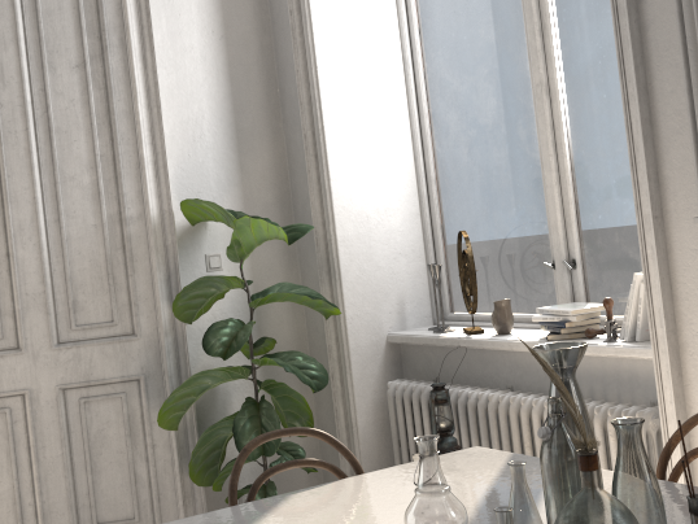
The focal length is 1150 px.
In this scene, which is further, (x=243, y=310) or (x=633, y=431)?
(x=243, y=310)

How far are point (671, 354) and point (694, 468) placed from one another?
34 cm

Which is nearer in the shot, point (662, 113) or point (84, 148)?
point (662, 113)

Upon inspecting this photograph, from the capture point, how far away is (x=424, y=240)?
17.3 ft

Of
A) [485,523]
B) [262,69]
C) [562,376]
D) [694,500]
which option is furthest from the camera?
[262,69]

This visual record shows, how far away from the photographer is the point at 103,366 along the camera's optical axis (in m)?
4.96

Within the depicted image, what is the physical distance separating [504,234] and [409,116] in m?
0.77

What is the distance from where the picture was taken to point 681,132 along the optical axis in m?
3.31

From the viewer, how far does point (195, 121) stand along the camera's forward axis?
200 inches

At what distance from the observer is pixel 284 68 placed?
17.2 feet

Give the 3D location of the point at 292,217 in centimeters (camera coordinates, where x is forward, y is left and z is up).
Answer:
(534, 26, 21)

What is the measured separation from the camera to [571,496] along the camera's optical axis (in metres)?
2.23

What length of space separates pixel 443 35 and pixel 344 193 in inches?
32.4

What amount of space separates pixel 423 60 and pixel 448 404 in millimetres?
1752

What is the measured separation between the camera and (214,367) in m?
5.11

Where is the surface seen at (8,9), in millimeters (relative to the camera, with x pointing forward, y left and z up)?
(4868, 1467, 1086)

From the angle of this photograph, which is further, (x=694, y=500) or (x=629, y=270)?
(x=629, y=270)

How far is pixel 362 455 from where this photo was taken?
16.6 ft

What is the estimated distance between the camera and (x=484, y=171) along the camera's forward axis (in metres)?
4.91

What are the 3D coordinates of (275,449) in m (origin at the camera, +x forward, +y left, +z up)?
(4.56, 0.29, -0.73)

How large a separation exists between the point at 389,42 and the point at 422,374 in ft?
4.93

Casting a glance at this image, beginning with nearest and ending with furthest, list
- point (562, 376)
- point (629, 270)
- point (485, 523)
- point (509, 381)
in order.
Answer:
1. point (562, 376)
2. point (485, 523)
3. point (629, 270)
4. point (509, 381)

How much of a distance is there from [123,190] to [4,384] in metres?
0.97
